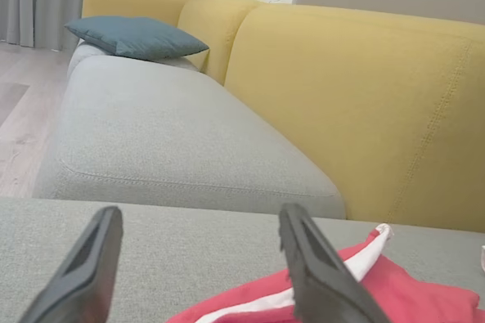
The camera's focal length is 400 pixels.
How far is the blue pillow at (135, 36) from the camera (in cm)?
182.1
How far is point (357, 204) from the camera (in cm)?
80.2
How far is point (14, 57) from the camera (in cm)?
289.4
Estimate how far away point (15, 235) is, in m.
0.374
